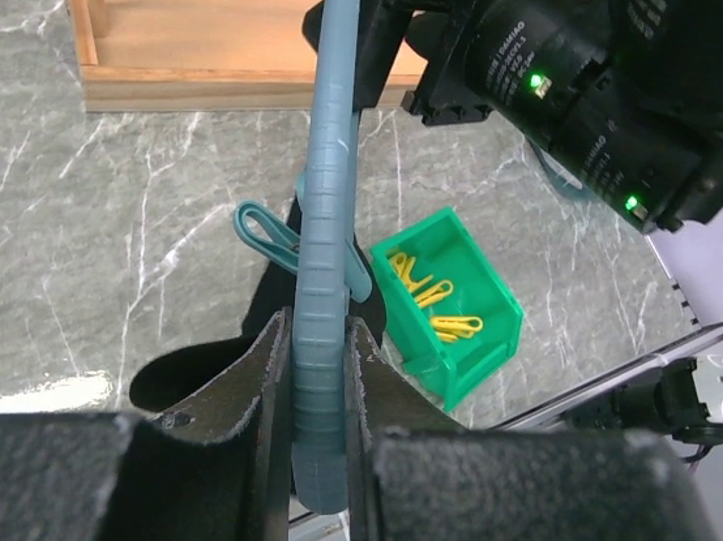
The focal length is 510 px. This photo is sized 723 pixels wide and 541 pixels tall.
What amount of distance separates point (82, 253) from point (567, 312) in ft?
1.916

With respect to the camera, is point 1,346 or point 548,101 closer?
point 548,101

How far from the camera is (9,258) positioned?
43.7 cm

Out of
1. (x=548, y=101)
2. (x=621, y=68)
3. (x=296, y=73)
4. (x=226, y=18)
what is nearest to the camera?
(x=621, y=68)

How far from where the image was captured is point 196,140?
55.7cm

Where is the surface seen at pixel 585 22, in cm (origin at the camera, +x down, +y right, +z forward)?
(-9.2, 8.3, 19.0)

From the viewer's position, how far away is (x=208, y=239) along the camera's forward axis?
0.520 m

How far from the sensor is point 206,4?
2.056 feet

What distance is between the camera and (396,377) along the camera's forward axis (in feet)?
0.318

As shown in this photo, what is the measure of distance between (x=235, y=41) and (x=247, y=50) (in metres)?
0.019

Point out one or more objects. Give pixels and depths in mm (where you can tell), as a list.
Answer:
- teal hanger (326, 210)
- green bin (484, 360): 549 mm

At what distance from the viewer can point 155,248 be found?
49.5cm

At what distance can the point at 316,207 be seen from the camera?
128mm

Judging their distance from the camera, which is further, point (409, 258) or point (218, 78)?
point (409, 258)

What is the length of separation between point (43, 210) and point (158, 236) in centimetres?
10.4

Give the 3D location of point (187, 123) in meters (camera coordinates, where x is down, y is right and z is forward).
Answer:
(-0.164, -0.194, 0.560)

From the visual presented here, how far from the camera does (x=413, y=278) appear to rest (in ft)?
1.939

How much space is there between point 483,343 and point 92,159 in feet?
1.516
